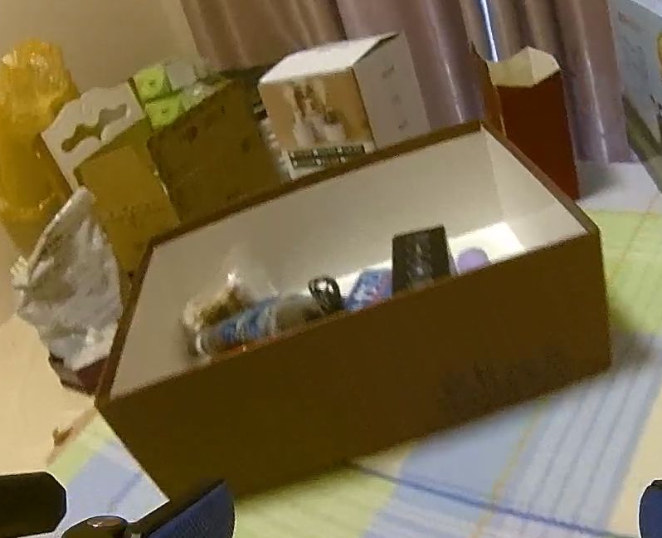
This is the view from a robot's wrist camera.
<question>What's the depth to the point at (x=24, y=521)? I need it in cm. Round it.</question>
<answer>16</answer>
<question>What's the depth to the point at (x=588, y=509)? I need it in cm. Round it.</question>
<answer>32</answer>
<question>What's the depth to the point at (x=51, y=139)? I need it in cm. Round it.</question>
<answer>144</answer>
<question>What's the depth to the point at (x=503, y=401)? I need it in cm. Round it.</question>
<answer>40</answer>
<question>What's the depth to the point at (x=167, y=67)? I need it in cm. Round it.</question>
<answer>146</answer>
